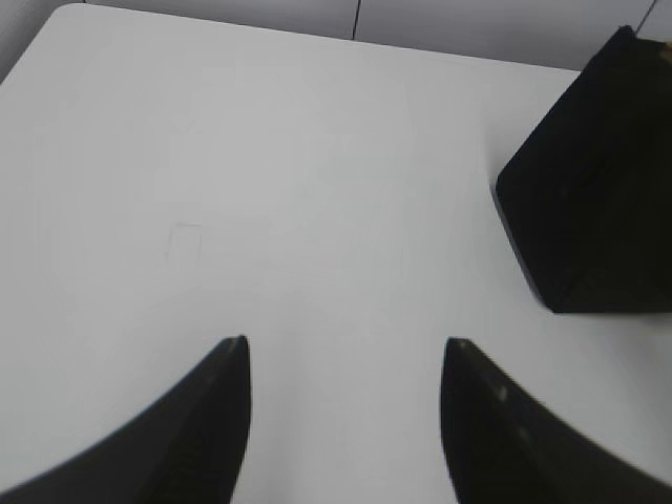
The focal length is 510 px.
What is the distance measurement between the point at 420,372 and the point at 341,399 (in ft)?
0.20

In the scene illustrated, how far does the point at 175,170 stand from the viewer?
45.4 centimetres

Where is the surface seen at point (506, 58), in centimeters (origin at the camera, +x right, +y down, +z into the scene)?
(24.1, -25.8, 74.5)

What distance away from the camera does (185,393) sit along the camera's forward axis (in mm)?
90

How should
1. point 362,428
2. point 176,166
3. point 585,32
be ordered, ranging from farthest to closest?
point 585,32
point 176,166
point 362,428

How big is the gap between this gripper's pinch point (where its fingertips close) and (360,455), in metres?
0.22

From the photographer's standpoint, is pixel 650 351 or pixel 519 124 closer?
pixel 650 351

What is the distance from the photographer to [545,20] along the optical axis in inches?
27.84

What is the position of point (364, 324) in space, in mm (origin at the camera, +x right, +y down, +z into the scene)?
(19, 65, 381)

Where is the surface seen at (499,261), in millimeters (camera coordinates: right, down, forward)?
(136, 21, 439)

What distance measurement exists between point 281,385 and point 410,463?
94 mm

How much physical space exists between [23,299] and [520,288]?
0.37 metres

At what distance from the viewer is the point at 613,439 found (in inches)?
13.92

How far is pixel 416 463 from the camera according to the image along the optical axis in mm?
322

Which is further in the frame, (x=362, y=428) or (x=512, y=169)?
(x=512, y=169)

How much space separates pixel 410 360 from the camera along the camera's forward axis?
1.206 ft

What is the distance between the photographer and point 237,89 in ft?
1.80

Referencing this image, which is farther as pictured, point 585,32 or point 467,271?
point 585,32

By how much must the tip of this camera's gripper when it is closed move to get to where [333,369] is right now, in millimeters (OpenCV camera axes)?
(-6, 58, 234)

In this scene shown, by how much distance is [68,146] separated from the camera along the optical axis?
1.489 feet

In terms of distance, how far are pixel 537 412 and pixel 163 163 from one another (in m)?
0.43

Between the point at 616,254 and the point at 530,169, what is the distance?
105 mm

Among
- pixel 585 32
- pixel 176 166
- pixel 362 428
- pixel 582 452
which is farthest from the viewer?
pixel 585 32

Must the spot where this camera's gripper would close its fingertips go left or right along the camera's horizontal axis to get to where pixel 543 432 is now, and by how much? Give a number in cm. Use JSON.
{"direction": "right", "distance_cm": 2.9}

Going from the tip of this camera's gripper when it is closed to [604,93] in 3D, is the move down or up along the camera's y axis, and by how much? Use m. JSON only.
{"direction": "up", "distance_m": 0.130}

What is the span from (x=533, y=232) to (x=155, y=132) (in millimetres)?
350

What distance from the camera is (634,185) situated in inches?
12.99
